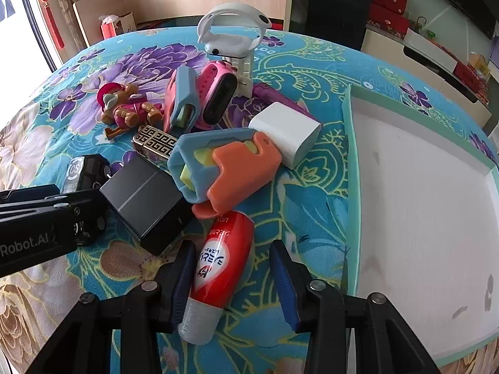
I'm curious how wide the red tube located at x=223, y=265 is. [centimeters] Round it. about 2 centimeters
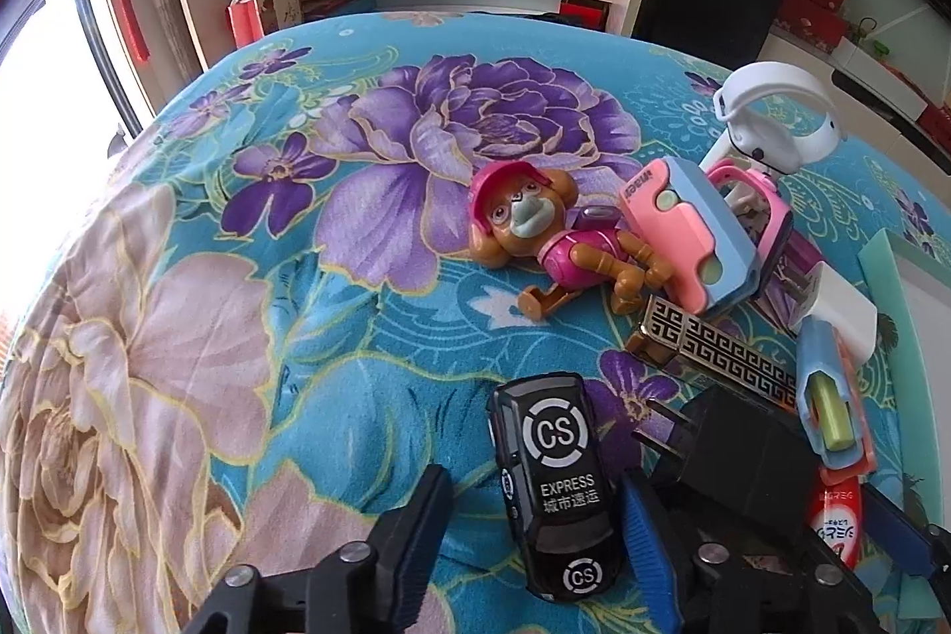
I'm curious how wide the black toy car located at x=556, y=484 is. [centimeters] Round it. about 3 centimeters
